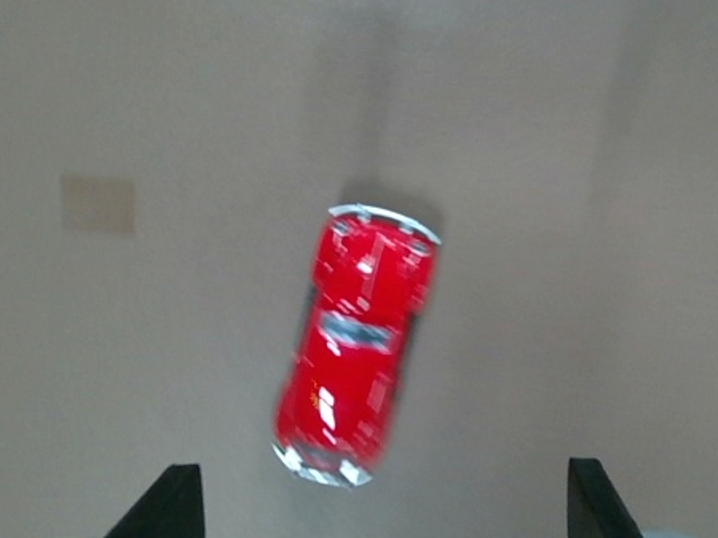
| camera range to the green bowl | Not found |
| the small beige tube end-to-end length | No small beige tube visible |
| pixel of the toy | (356, 347) |
